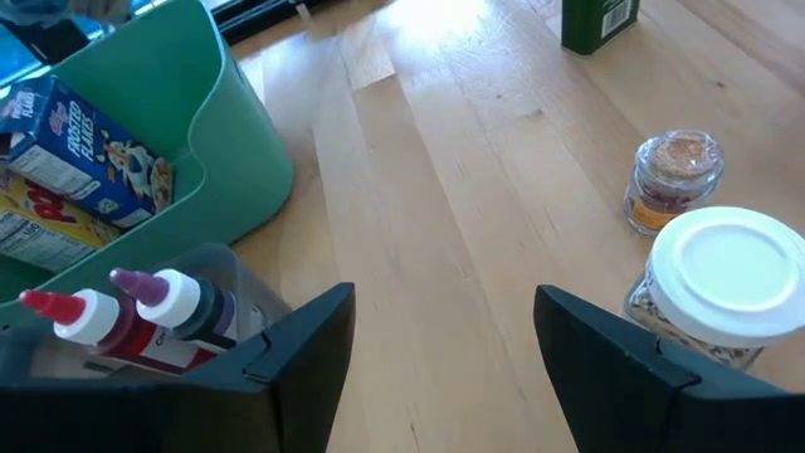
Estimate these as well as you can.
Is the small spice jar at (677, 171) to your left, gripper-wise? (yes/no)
No
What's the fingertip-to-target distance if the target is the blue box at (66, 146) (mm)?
335 millimeters
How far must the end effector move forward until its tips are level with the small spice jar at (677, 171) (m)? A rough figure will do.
0.10 meters
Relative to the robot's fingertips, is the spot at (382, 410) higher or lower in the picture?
Lower
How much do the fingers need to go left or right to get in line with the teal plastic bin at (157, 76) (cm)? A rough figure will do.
Left 24 centimeters
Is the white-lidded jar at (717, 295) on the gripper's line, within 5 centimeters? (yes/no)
No
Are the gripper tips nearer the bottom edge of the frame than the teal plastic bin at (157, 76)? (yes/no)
Yes
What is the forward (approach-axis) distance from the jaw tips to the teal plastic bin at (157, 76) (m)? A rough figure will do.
0.30 meters
